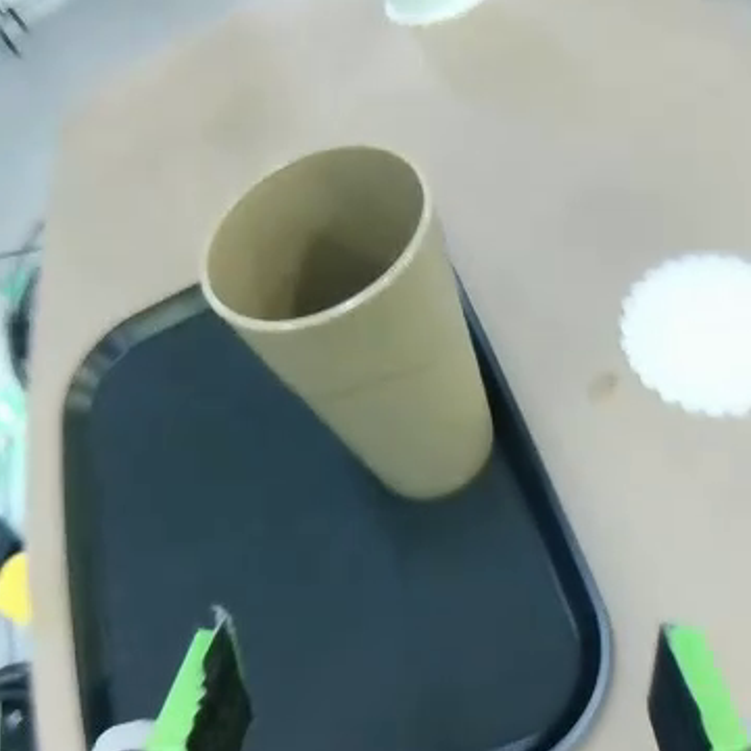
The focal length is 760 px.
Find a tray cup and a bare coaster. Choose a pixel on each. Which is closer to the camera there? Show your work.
Tray cup: at (357, 313), depth ≈ 22.8 cm
Bare coaster: at (714, 334), depth ≈ 37.3 cm
Comparison: 22.8 < 37.3
Closer: tray cup
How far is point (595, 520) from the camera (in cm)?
34.4
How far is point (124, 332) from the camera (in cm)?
46.8
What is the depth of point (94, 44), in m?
2.752
